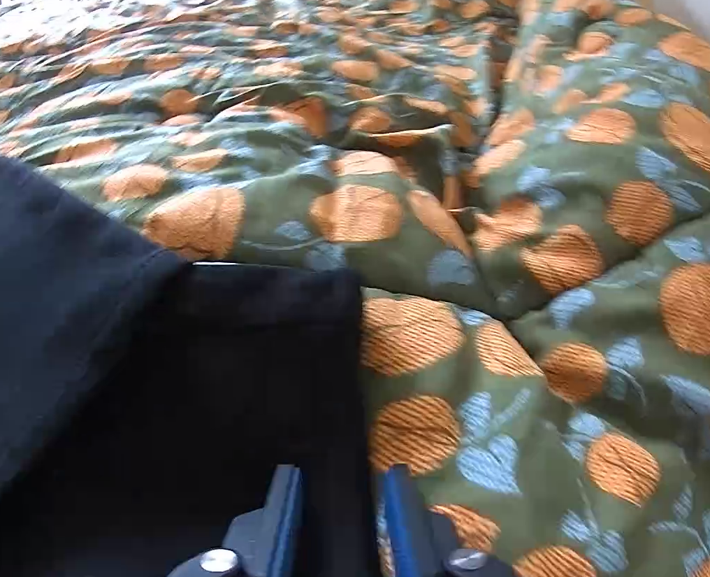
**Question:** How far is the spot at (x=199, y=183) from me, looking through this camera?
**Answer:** about 20.3 cm

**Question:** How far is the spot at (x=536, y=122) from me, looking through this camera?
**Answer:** about 26.7 cm

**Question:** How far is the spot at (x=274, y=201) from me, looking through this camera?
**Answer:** about 19.0 cm

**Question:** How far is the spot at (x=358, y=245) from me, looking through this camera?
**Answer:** about 18.4 cm

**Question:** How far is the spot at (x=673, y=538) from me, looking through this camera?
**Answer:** about 9.0 cm

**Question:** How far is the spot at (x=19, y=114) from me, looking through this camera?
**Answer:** about 30.1 cm

